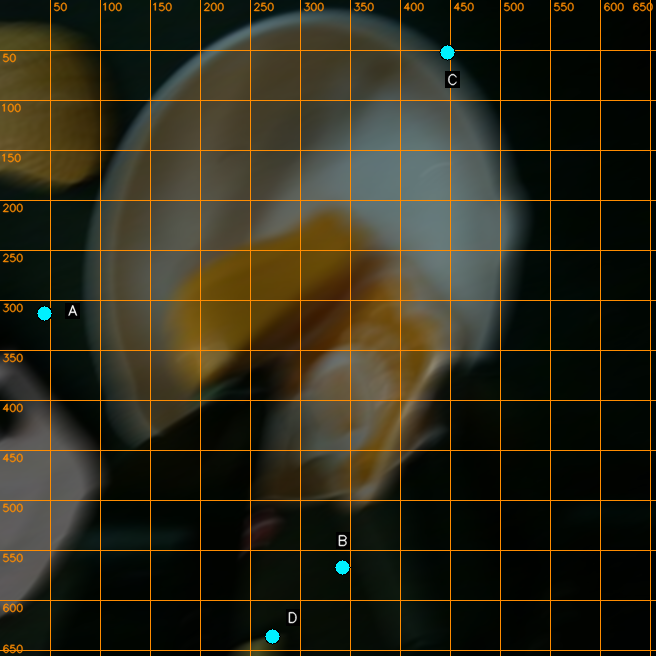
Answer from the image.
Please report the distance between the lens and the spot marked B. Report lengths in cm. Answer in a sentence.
Looking through the camera, the spot marked B is about 18.2 centimeters away.
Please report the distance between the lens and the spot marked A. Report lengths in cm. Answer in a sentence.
The spot marked A appears at a camera distance of 16.6 centimeters.
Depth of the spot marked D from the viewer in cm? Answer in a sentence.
The spot marked D appears at a camera distance of 20.0 centimeters.
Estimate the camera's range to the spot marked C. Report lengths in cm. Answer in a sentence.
The spot marked C sits 12.6 centimeters from the camera.
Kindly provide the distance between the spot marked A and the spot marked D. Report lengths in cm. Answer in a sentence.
The vector from the spot marked A to the spot marked D has a length of 15.4 centimeters.
